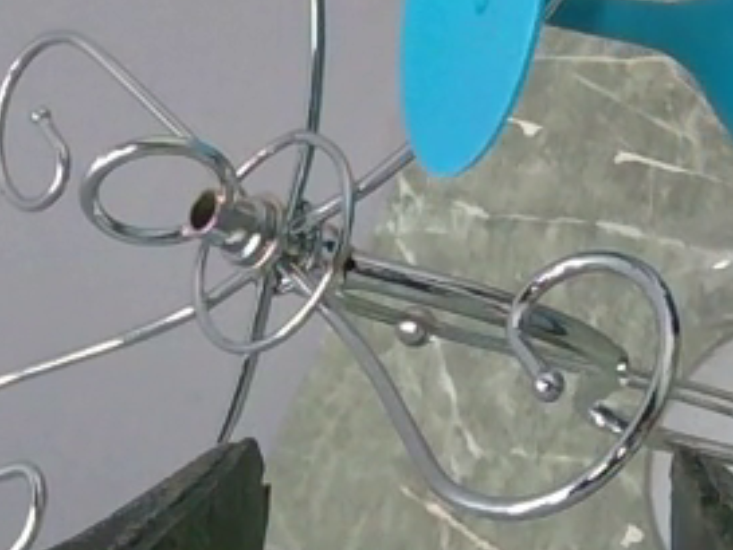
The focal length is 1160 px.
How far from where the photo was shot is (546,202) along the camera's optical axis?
0.66m

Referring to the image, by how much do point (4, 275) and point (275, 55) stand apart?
0.20 m

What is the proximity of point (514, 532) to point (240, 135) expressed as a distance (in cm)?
27.6

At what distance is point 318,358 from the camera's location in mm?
752

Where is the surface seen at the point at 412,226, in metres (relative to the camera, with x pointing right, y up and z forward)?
(0.031, 0.030, 0.728)

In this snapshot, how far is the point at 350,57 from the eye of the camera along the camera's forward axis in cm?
71.6

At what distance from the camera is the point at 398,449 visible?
26.68 inches

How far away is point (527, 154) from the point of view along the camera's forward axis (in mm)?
679

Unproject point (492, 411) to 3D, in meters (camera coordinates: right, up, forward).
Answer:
(0.071, -0.076, 0.639)

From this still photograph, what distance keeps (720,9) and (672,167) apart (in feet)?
1.19

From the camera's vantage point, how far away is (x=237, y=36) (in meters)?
0.67

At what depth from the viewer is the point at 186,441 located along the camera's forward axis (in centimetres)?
72.6

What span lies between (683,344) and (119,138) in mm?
320

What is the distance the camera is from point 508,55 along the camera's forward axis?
23.1 cm

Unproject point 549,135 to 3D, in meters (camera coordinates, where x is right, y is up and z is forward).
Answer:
(0.108, 0.081, 0.673)

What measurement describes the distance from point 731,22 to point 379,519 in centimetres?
47.1

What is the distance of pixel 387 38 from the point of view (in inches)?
28.62
